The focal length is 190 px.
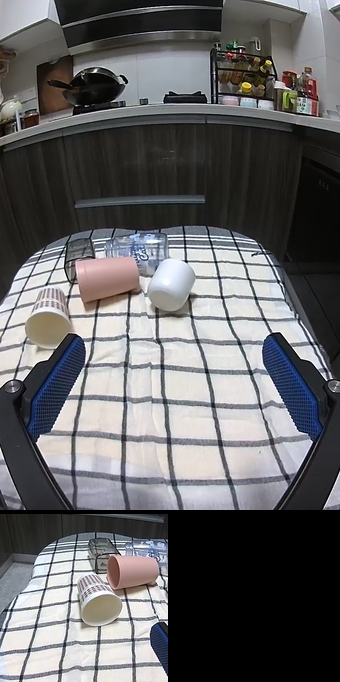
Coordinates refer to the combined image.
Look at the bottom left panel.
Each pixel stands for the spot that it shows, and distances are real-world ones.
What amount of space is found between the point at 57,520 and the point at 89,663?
3.070 feet

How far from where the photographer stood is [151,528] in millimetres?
951

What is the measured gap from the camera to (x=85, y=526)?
1.019 meters

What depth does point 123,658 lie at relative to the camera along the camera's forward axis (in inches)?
11.53

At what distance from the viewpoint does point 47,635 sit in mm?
324

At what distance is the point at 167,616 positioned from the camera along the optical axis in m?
0.356

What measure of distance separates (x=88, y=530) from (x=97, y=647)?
2.843 feet

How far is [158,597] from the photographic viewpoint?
397 millimetres

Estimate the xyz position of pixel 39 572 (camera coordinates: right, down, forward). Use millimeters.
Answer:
(-112, -63, 458)

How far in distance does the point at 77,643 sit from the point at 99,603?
77mm

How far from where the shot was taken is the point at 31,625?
34.0 centimetres

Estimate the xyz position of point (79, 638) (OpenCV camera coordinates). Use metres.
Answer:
(-0.006, 0.071, 0.323)

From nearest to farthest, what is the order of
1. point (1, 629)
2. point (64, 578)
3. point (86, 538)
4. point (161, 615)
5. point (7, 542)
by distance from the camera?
point (1, 629) → point (161, 615) → point (64, 578) → point (86, 538) → point (7, 542)

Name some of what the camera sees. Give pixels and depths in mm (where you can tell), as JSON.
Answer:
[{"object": "pink cup", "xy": [131, 571], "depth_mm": 378}, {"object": "checked cloth", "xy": [75, 669], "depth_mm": 280}, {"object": "clear printed glass", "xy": [150, 552]}, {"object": "dark clear cup", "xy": [99, 555]}, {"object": "patterned paper cup", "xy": [98, 600], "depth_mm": 309}]

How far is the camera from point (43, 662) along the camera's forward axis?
0.286 metres

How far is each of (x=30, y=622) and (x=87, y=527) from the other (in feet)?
2.698

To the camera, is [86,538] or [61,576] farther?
[86,538]

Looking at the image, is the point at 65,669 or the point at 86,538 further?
the point at 86,538
